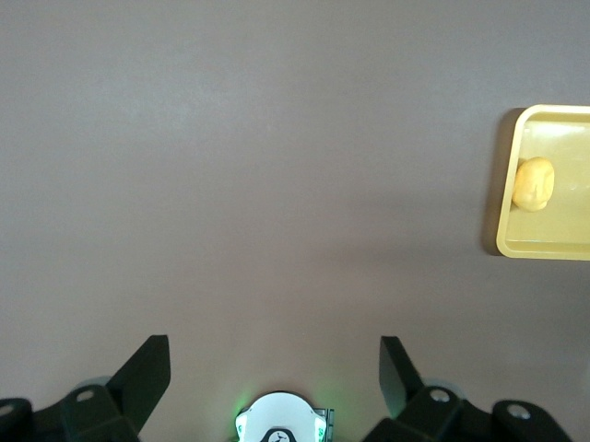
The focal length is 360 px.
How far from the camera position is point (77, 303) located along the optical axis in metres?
0.688

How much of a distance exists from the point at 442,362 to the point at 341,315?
224 millimetres

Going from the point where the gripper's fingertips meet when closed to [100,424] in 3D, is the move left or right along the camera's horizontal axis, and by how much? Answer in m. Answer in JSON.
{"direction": "left", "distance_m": 0.038}

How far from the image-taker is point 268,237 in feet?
2.129

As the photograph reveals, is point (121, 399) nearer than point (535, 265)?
Yes

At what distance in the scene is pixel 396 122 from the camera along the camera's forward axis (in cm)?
60.1

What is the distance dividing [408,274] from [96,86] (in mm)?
639

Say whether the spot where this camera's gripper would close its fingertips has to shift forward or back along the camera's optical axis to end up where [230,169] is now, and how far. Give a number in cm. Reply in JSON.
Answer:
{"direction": "forward", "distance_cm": 45.9}

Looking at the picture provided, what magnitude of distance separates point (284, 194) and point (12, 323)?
0.599 m

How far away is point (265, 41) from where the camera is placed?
575 mm

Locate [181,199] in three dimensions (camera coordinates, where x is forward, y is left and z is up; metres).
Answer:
(0.637, 0.208, 0.046)

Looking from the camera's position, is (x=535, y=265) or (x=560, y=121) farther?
(x=535, y=265)

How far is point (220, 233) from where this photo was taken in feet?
2.129

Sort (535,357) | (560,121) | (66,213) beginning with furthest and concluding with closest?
(535,357)
(66,213)
(560,121)

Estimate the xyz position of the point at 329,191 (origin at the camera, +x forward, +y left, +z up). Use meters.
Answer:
(0.628, -0.056, 0.059)

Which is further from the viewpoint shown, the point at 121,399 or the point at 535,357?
the point at 535,357

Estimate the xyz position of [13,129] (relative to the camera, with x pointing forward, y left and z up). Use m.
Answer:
(0.616, 0.495, 0.166)

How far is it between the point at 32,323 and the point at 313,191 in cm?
61.2

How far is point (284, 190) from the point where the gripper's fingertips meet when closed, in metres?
0.481

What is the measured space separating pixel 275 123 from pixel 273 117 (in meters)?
0.011

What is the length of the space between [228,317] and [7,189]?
0.462 metres

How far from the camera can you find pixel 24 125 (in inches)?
24.20

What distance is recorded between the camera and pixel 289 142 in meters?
0.611

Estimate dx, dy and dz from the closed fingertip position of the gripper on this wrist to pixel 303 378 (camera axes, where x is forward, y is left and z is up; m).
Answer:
(0.548, -0.022, -0.246)

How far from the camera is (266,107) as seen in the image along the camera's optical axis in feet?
1.963

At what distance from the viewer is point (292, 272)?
2.175 ft

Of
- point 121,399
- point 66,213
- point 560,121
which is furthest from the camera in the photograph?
point 66,213
